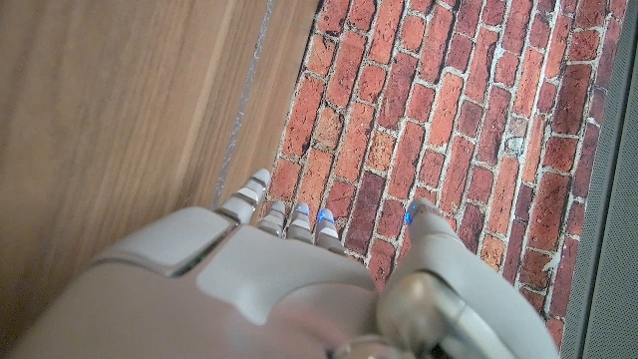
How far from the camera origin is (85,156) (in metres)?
0.105

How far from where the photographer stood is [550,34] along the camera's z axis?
0.609 metres

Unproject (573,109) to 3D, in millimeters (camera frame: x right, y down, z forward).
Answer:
(671, -193, 594)

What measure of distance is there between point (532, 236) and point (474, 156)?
255 mm

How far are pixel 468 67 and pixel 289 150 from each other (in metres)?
0.507

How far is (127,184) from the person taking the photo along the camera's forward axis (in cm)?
13.2

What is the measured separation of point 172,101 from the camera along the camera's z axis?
0.151 m

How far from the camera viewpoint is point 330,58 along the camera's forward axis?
21.59 inches

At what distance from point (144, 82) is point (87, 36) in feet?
0.106

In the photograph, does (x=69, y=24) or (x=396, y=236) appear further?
(x=396, y=236)

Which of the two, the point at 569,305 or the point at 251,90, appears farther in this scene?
the point at 569,305

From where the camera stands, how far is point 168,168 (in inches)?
6.49

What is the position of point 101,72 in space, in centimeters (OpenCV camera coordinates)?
(-10.2, -4.9, 10.2)

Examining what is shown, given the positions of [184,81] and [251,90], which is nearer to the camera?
[184,81]

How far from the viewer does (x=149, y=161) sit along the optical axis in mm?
144

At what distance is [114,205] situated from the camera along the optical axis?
0.127m

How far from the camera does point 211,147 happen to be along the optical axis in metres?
0.218

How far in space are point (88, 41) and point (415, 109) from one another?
586 mm

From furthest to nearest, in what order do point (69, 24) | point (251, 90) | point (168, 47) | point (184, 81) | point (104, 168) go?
point (251, 90) > point (184, 81) > point (168, 47) > point (104, 168) > point (69, 24)

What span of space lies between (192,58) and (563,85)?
35.18 inches

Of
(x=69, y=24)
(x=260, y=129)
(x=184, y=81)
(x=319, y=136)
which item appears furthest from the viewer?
(x=319, y=136)

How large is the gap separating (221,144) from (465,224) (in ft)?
1.908

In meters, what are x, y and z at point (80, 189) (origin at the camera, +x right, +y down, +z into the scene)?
(-0.117, 0.001, 0.107)
